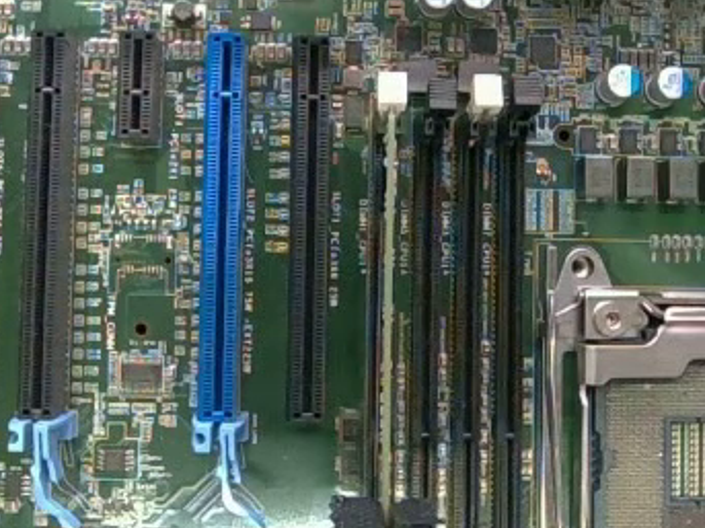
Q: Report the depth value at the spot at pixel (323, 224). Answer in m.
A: Looks like 0.20 m.
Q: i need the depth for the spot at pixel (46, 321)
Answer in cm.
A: Its depth is about 19 cm.
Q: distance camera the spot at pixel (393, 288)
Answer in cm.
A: Looks like 20 cm.
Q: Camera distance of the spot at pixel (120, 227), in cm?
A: I'd estimate 20 cm.
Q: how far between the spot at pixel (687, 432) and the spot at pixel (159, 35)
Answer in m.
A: Close to 0.16 m.
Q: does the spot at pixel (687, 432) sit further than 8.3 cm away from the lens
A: yes
